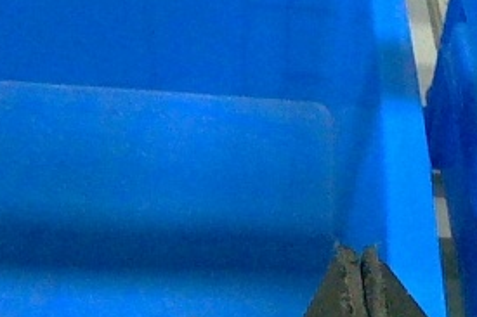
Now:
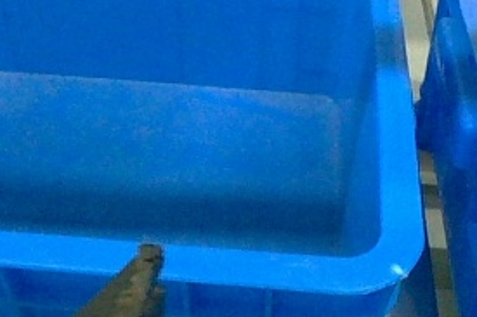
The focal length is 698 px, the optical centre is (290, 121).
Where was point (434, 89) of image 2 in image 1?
[445, 99]
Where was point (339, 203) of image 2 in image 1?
[333, 237]
